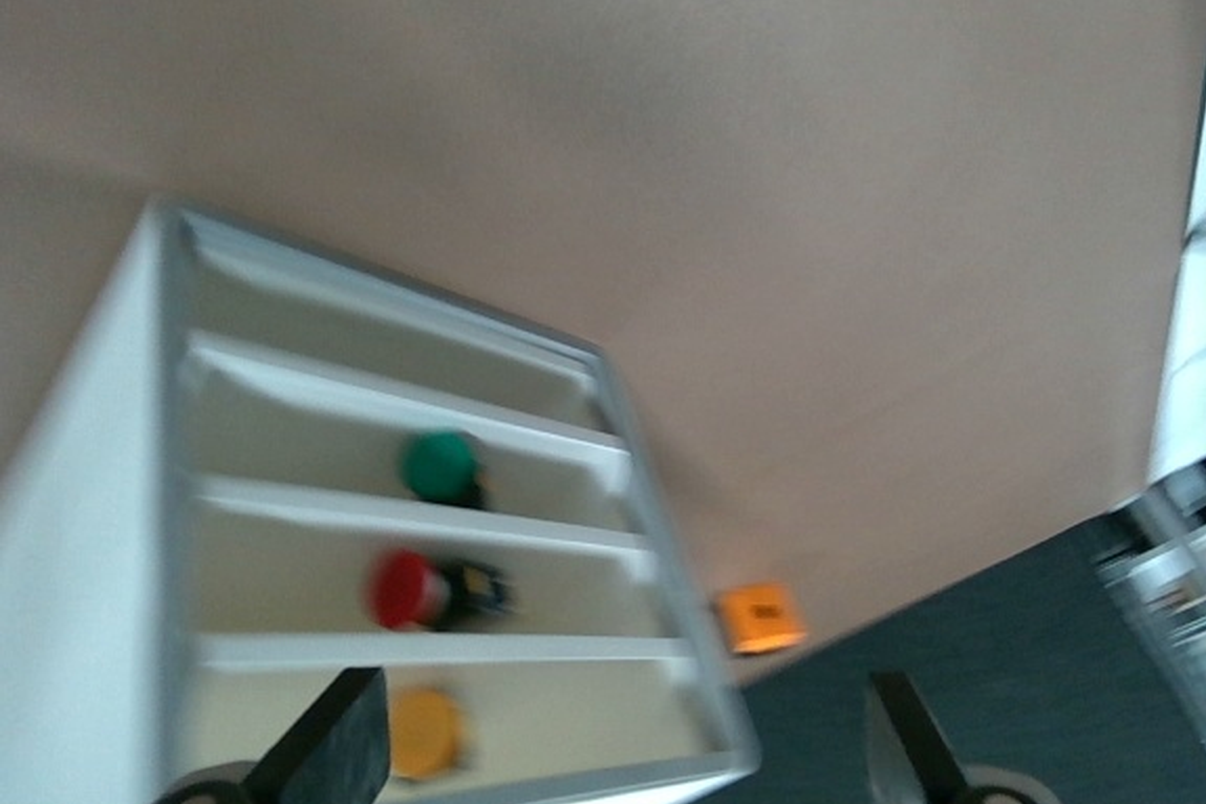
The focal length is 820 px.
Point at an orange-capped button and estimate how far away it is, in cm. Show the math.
Position in the image: (424, 731)
Edges: (429, 685), (429, 779)
Size in pixels = 779 - 685 = 94 px
Actual size ~ 4.1 cm
Depth = focal length * actual size / size in pixels = 820 * 4.1 / 94 = 35.8 cm
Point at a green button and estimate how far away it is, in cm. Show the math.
Position in the image: (441, 464)
Edges: (399, 470), (481, 470)
Size in pixels = 481 - 399 = 82 px
Actual size ~ 4.4 cm
Depth = focal length * actual size / size in pixels = 820 * 4.4 / 82 = 44.0 cm
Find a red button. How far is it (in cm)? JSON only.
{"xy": [410, 588], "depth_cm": 39.6}
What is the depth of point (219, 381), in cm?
35.5
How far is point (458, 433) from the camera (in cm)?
44.9
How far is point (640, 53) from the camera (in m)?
0.395
